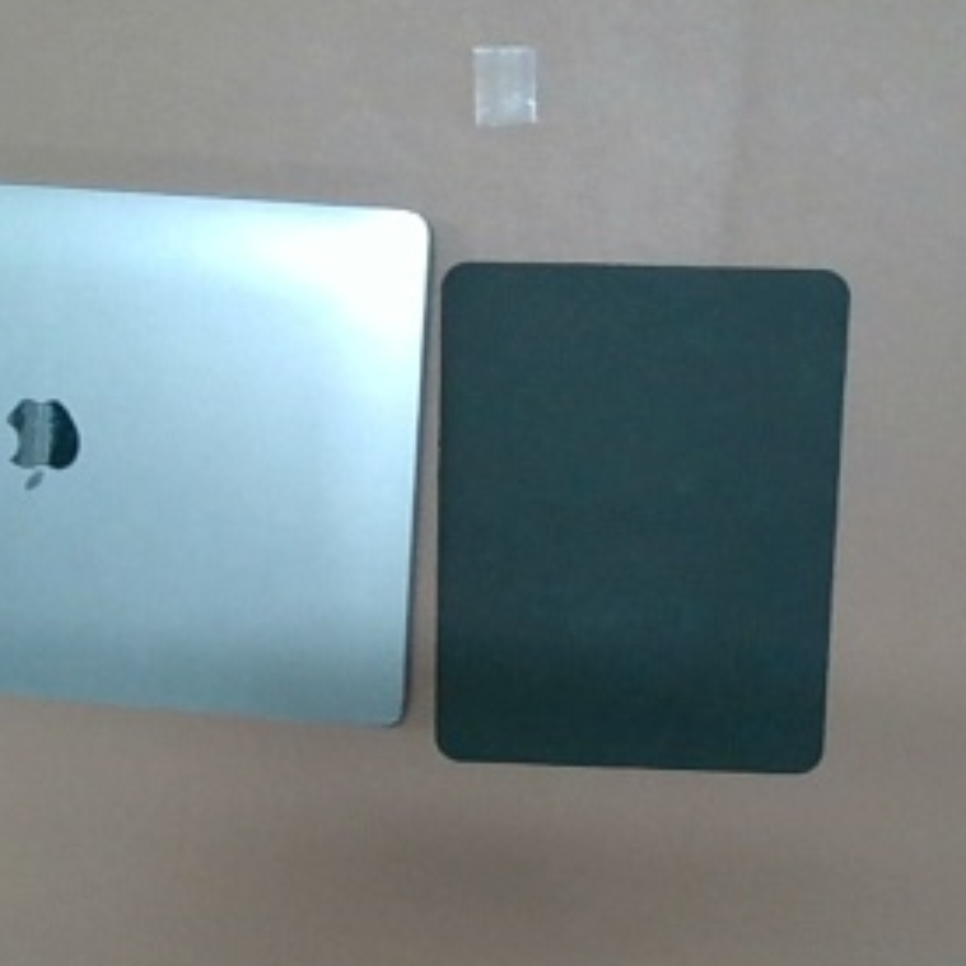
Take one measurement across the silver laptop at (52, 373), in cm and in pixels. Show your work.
Real size ~ 20.7 cm
Edge pixels: (32, 690), (65, 191)
Size in the image = sqrt((65 - 32)**2 + (690 - 191)**2) = 500 px
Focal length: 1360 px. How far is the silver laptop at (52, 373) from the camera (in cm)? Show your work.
Distance from the camera = focal length * real size / size in the image = 1360 * 20.7 / 500 = 56.3 cm
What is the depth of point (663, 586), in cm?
56.2
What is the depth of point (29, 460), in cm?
55.8
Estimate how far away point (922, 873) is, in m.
0.576
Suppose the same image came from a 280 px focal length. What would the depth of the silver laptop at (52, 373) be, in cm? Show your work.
Distance from the camera = focal length * real size / size in the image = 280 * 20.7 / 500 = 11.6 cm
